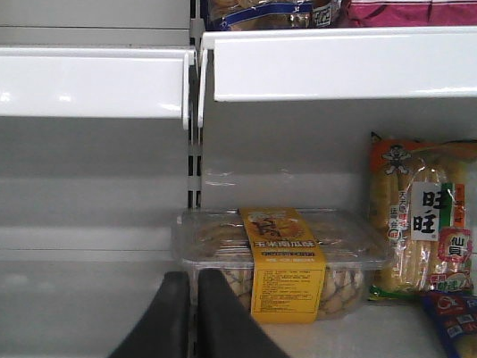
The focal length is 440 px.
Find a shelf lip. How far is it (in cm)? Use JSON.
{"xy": [49, 78], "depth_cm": 21.0}
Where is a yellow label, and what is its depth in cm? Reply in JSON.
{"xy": [285, 262], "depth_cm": 45.4}
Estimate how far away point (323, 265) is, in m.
0.455
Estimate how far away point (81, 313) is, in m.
0.521
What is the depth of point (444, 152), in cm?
53.9
